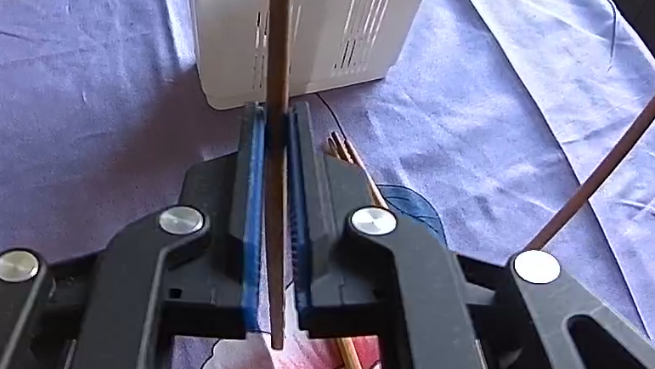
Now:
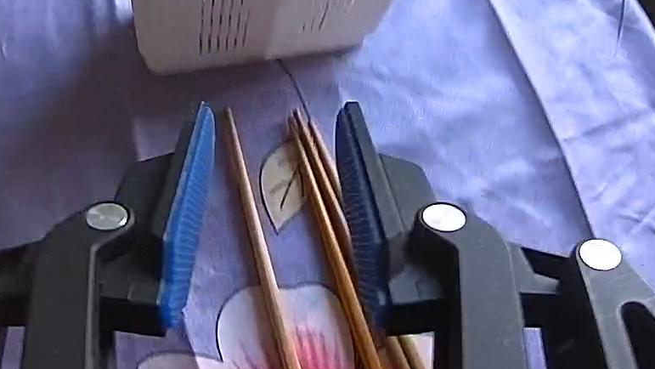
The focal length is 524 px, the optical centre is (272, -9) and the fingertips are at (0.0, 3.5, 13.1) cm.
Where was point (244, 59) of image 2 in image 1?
[289, 93]
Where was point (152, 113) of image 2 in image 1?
[216, 141]
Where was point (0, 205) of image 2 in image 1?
[89, 224]
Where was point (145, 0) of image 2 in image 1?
[211, 48]
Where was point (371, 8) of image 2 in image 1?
[389, 46]
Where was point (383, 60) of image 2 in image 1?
[404, 89]
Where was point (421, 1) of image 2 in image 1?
[433, 38]
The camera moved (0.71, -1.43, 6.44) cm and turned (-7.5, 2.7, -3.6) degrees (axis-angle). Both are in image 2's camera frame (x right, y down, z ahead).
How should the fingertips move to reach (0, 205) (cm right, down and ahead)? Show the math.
Match in image 1: (89, 224)
Lens distortion: too large to triangulate
Depth ≈ 22.1 cm
Right of the camera ≈ -13.6 cm
Down from the camera ≈ 10.7 cm
From the fingertips = (right, down, depth) − fingertips = (-13.6, 10.7, 22.1) − (0.0, 3.5, 13.1) = (-13.6, 7.2, 9.0) cm
Between the fingers? no
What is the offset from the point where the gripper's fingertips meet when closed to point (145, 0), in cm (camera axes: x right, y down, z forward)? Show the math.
Match in image 1: (211, 48)
Lens distortion: small
Without the rotation = (211, 48) rotated by (7.5, -2.7, 3.6) degrees = (185, -25)
Disparity in x = 185 − 145 = 40 px
Pixels from centre = 185 − 272 = -87 px
Depth = (focal length × move right − pixels from centre × move ahead) ÷ disparity = (524 × 0.71 − (-87) × 6.44) ÷ 40 = (372.04 − (-560.28)) ÷ 40 = 932.32 ÷ 40 = 23.3 cm
Right of the camera ≈ -5.8 cm
Down from the camera ≈ 0.4 cm
From the fingertips = (right, down, depth) − fingertips = (-5.8, 0.4, 23.3) − (0.0, 3.5, 13.1) = (-5.8, -3.1, 10.2) cm
Between the fingers? no
